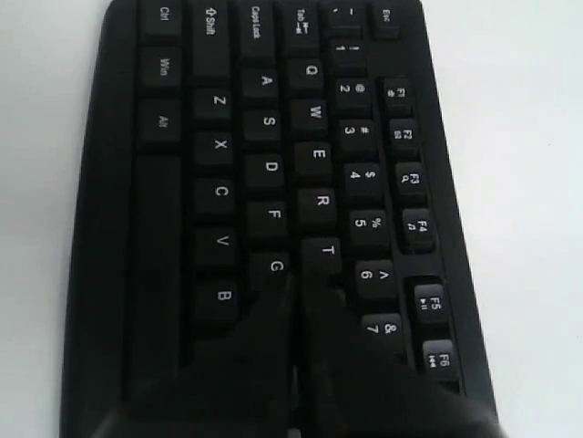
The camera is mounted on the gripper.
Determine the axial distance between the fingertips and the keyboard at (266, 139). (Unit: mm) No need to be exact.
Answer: 70 mm
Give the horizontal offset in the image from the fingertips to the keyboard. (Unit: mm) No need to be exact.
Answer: Left by 10 mm
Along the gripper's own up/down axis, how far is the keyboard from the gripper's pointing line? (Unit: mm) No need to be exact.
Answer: Up by 35 mm
